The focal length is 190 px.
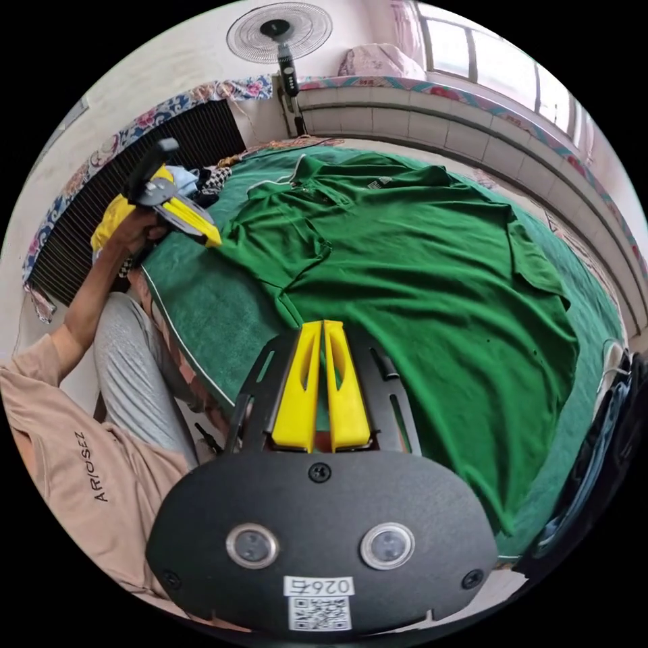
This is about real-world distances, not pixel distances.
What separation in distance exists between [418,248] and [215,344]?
40.4cm

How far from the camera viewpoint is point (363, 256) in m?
0.326

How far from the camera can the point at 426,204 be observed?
1.223 ft

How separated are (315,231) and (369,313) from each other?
21.2cm

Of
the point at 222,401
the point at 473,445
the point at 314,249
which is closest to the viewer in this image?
the point at 473,445

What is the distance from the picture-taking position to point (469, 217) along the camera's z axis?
13.53 inches

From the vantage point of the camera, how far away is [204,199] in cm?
53.8

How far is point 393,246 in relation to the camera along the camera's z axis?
0.328 meters

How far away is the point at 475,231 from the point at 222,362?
1.881 feet

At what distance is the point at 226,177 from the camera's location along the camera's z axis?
0.579 metres

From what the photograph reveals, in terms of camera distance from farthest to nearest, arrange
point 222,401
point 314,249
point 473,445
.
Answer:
point 314,249 → point 222,401 → point 473,445

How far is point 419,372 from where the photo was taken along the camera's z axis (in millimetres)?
233

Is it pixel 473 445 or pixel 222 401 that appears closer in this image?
pixel 473 445

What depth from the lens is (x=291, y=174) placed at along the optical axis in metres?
0.551

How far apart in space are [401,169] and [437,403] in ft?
1.995

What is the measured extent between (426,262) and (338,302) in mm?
176

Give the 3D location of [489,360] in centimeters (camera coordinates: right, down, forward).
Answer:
(23.9, 4.8, 21.7)

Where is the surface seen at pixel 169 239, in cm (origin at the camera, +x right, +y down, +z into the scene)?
(-56.6, -31.5, 50.5)

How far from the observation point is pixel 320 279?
31.4cm

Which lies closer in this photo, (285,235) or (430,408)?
(430,408)

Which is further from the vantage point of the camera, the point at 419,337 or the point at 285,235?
the point at 285,235

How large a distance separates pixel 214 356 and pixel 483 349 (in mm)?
421

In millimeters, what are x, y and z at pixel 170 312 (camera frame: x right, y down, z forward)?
(-350, -34, 341)
